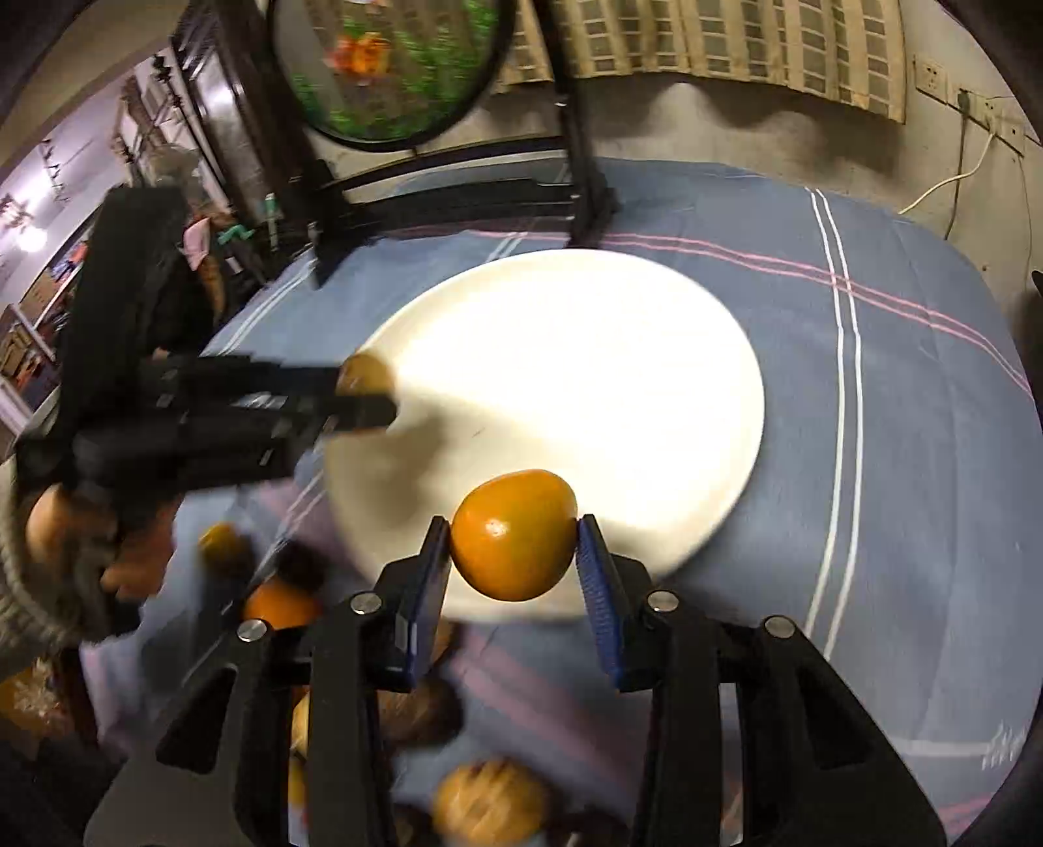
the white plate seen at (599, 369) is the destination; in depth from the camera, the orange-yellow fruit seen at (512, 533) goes farther
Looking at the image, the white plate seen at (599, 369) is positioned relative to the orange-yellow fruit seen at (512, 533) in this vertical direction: up.
